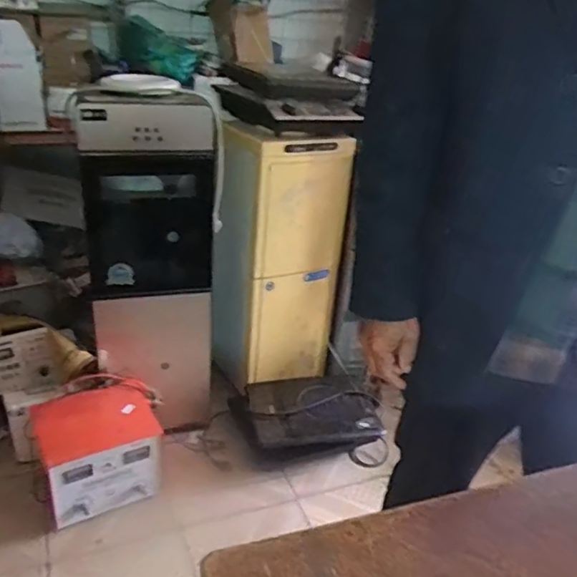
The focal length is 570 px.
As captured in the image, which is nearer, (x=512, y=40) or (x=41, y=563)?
(x=512, y=40)

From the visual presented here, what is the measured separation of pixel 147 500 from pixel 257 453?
1.062ft

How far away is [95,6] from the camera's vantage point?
1.493 metres

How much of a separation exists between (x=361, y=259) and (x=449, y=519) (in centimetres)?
43.9

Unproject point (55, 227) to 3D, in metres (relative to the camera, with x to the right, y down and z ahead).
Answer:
(-0.724, -0.190, 1.777)

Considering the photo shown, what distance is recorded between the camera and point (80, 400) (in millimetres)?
1437

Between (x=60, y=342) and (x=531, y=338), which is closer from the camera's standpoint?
(x=531, y=338)

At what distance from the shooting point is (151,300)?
143.7 cm

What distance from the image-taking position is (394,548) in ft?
1.432

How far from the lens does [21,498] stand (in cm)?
137.5

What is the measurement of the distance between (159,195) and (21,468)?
0.775 m

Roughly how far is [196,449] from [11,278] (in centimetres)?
75.0

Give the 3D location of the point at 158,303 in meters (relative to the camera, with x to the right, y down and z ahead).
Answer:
(-0.331, 0.037, 1.456)

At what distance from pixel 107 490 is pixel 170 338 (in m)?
0.399

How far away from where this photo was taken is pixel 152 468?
1.403m

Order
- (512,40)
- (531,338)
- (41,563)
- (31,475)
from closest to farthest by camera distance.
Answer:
(512,40) < (531,338) < (41,563) < (31,475)

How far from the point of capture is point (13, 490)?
139.5 centimetres

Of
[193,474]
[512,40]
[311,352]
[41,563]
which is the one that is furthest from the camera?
[311,352]

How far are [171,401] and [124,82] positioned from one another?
0.835 m

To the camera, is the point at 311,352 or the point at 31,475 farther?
the point at 311,352

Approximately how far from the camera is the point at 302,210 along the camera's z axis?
59.48 inches

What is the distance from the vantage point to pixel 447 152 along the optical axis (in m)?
0.700

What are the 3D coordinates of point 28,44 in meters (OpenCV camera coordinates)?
(-0.576, -0.540, 1.265)
